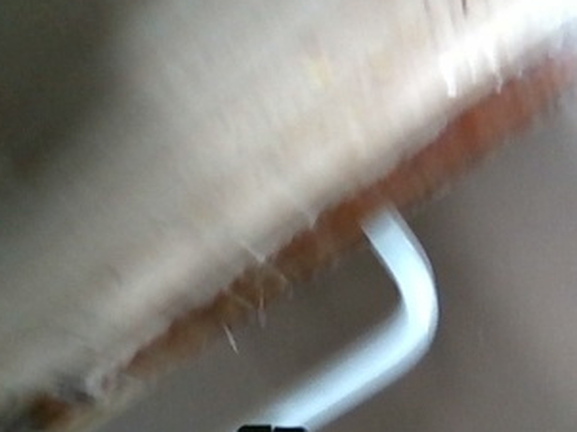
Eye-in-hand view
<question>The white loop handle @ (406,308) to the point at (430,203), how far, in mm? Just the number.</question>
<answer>47</answer>
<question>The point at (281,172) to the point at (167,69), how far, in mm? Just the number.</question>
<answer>40</answer>
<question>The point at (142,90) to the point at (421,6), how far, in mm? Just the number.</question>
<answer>75</answer>
